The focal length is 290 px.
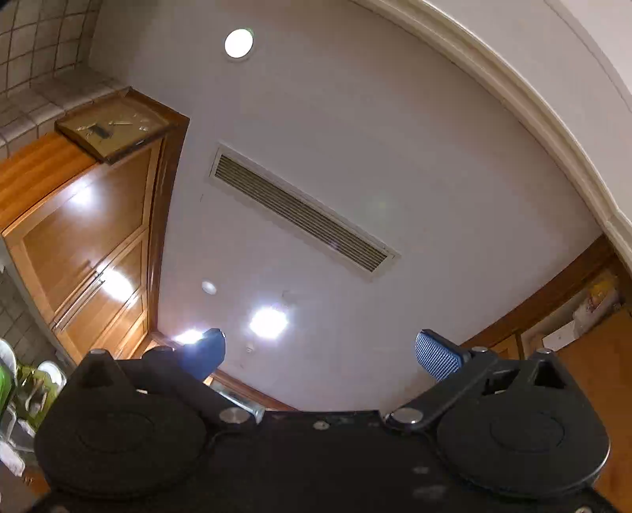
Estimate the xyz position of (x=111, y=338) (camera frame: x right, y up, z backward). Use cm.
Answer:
(-137.8, -51.7, -151.6)

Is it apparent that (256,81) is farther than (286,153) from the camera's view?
No

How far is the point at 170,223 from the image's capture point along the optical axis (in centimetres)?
153.3

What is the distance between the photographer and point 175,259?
5.605 feet

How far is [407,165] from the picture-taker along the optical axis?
40.46 inches

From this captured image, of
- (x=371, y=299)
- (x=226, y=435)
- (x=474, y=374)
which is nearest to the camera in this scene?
(x=226, y=435)

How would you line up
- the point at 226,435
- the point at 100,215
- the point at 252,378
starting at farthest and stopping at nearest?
1. the point at 252,378
2. the point at 100,215
3. the point at 226,435

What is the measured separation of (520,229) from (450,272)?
0.380m

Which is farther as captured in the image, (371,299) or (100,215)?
(371,299)

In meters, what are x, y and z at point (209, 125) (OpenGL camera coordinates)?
(-0.486, 0.579, -1.109)

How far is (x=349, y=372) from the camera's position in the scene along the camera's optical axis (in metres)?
1.920

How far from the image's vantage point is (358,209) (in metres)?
1.192

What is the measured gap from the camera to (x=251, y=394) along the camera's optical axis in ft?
8.226

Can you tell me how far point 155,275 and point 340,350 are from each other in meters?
1.334

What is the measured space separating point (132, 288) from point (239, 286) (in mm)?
707

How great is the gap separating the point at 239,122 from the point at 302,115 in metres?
0.273

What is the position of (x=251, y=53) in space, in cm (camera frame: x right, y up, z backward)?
(-26.9, 77.8, -88.9)

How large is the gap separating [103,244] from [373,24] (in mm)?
1390

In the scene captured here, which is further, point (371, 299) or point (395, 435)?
point (371, 299)

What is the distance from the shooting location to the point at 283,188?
3.996 ft

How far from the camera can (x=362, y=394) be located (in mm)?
2062

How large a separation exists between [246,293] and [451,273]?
3.709ft

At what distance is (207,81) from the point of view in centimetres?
98.5
